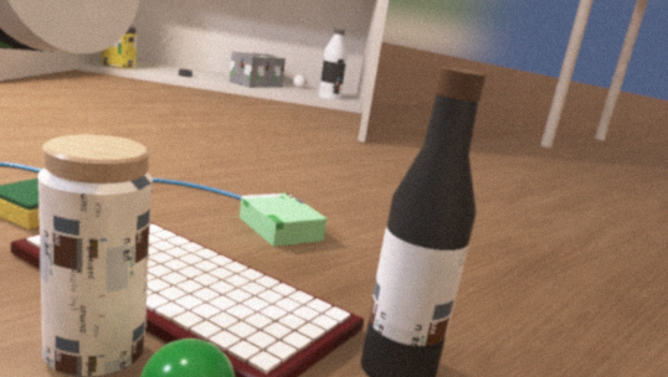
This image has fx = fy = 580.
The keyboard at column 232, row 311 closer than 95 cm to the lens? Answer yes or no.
yes
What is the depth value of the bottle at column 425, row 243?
38.8 cm
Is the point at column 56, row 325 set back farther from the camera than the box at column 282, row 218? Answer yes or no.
no
